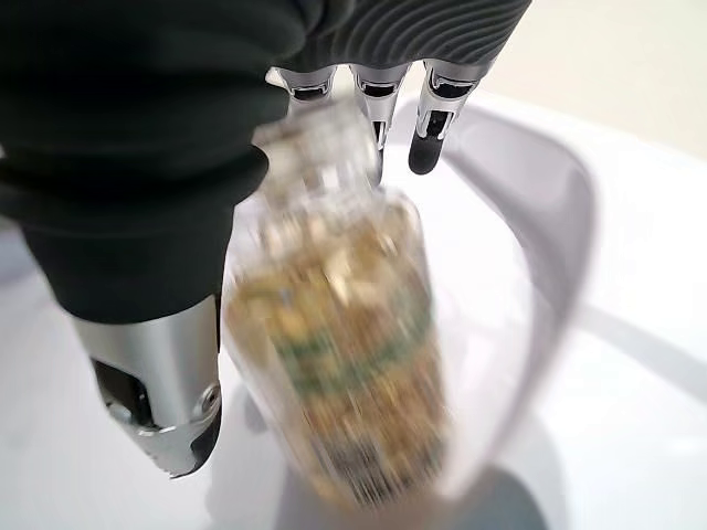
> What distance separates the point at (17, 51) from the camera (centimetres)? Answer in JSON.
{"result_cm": 3.7}
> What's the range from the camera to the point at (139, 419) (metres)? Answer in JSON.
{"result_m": 0.063}
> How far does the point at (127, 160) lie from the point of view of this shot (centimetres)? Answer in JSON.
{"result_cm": 4.5}
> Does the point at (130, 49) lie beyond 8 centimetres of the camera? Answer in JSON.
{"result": false}
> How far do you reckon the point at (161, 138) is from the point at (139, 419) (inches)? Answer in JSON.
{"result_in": 2.0}
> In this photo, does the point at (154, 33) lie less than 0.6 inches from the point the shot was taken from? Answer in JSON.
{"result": false}
